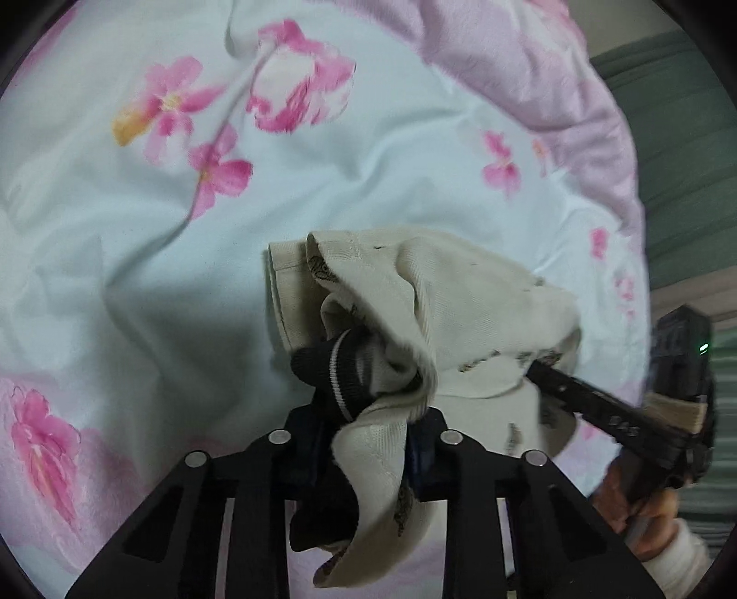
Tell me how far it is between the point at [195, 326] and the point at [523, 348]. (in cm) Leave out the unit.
16.1
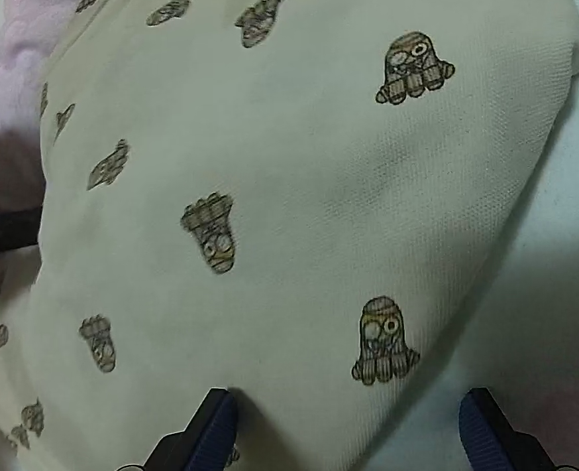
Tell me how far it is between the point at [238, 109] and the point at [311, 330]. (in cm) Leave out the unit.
6.7
